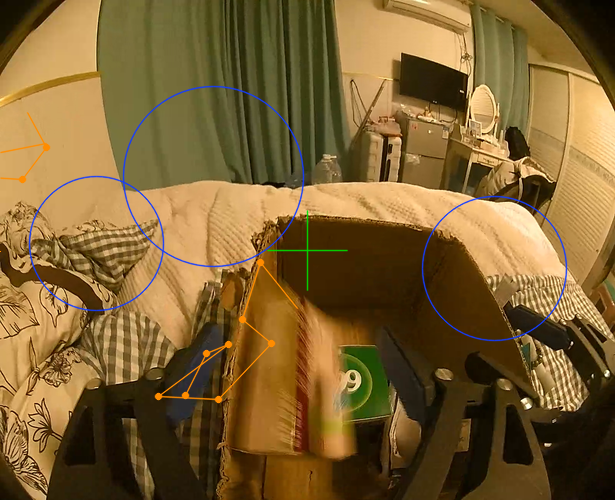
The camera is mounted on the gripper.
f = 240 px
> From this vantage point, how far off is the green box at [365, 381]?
0.18 meters
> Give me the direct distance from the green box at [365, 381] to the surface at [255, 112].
2.28 meters
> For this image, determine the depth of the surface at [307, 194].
0.53 meters
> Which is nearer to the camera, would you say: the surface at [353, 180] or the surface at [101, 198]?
the surface at [101, 198]
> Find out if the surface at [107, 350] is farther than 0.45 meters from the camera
no
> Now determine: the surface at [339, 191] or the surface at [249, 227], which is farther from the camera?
the surface at [339, 191]
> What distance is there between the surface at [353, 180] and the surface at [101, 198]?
2.03 meters
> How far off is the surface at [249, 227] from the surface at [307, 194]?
0.18 meters
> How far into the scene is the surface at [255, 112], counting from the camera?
1.85 meters
